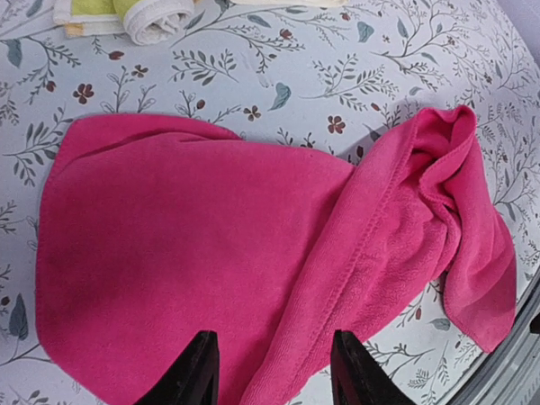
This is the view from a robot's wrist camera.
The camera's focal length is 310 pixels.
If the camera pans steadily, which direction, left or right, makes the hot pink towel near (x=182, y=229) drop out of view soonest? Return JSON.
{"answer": "right"}

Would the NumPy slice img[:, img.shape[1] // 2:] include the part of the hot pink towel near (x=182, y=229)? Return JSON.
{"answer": "no"}

